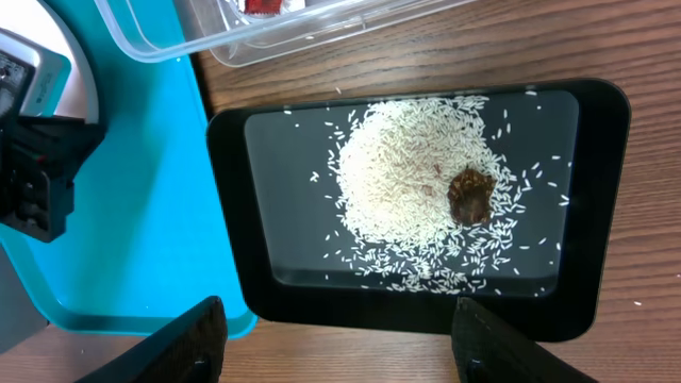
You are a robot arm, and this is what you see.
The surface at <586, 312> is thirty-six millimetres above the work surface.
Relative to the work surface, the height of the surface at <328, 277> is zero millimetres.
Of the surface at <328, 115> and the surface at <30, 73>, the surface at <30, 73> is higher.
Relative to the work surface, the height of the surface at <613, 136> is thirty-four millimetres.
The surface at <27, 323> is twenty-six millimetres above the work surface.
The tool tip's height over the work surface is one hundred ninety millimetres.
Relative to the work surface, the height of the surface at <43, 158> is one hundred two millimetres.
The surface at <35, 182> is one hundred seven millimetres above the work surface.
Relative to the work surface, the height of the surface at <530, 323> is nineteen millimetres.
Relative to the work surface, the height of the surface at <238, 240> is thirty-two millimetres.
